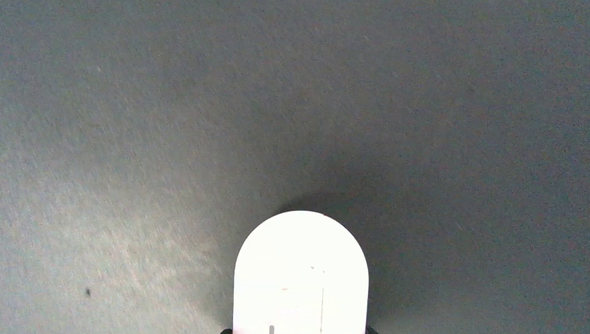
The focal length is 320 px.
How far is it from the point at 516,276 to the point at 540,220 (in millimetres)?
22

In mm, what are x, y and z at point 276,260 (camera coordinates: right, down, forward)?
(-5, 27, 93)

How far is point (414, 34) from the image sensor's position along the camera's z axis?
108 millimetres

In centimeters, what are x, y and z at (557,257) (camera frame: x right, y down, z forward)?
(9.3, 3.2, 11.4)

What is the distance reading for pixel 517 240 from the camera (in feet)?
0.370

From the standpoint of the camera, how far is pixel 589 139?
11.2 centimetres

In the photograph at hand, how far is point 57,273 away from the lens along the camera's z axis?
0.108 meters

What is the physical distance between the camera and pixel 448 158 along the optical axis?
0.363ft

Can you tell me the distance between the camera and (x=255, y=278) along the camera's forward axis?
3.64 inches

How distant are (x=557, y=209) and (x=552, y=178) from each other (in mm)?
11

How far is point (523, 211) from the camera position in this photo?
11.2 centimetres

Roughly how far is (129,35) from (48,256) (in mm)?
81

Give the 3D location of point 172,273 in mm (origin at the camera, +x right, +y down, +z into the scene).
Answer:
(-42, 37, 109)

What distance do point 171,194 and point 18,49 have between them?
0.070 meters

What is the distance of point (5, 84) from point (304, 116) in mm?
101

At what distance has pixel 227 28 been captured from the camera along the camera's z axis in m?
0.106

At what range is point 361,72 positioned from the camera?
10.8 cm
